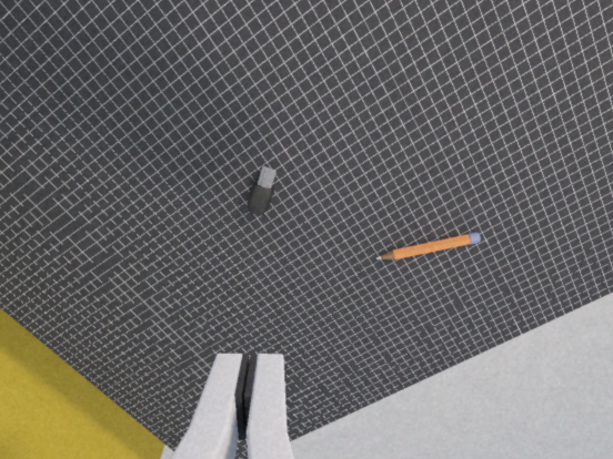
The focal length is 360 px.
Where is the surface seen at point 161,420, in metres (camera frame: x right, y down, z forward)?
(-0.172, 0.227, 0.414)

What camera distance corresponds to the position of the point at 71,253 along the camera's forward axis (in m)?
0.325

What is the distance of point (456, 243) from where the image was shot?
33.4 cm

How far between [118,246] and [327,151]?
0.208 metres

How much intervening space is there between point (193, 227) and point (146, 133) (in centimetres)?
8.8

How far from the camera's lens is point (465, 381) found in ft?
4.212

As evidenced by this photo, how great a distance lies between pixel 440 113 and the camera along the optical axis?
0.298 metres

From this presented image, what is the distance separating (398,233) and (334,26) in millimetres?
178

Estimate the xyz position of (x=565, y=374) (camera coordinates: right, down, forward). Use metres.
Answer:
(0.896, 0.504, 1.293)

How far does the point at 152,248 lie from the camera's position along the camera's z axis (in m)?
0.328

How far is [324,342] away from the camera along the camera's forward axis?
15.00 inches

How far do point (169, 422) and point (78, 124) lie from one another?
342 millimetres

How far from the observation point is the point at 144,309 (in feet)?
1.159

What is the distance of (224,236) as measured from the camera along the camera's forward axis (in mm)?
328

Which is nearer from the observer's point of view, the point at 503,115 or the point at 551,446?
the point at 503,115

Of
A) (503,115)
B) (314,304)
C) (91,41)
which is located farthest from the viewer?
(314,304)
